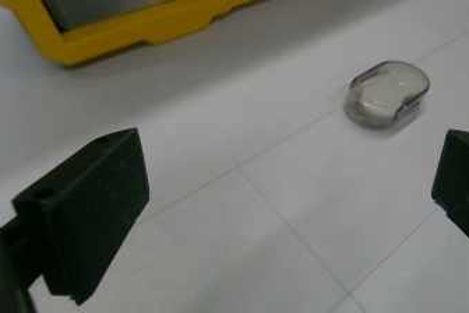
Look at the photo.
Input: Give the depth of the cup relative to the camera.
1: 4 inches
2: 8 inches
Output: 2
Input: is the cup over 0.8 inches wide
1: Yes
2: No
Output: 1
